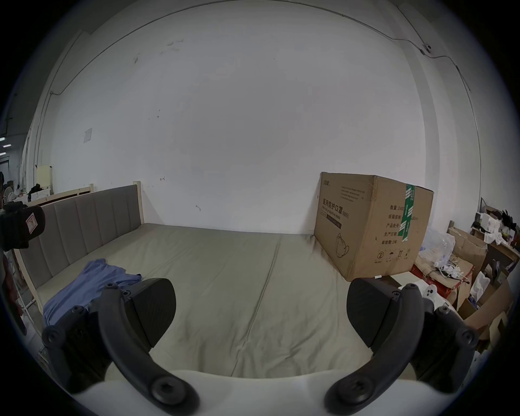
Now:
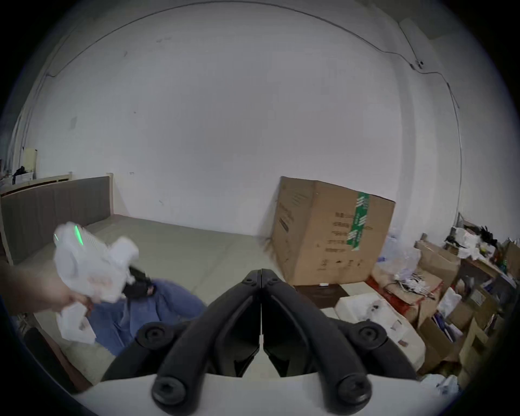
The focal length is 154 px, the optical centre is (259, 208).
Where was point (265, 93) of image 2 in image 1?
[296, 88]
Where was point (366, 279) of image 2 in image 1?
[410, 269]
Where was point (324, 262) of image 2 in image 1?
[380, 254]
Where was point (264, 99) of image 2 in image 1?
[295, 94]
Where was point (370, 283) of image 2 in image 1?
[415, 272]
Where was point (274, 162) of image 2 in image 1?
[313, 158]
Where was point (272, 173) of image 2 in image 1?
[312, 169]
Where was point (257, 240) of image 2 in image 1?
[303, 238]
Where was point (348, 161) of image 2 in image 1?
[381, 152]
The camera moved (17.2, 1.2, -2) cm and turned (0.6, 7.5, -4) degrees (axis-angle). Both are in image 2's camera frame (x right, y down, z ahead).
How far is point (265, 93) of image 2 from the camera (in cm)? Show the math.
Match in image 1: (296, 88)
Lens distortion: too large to triangulate
Depth ≈ 99.2 cm
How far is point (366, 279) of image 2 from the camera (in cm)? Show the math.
Match in image 1: (410, 269)
Lens distortion: too large to triangulate
Depth ≈ 72.0 cm
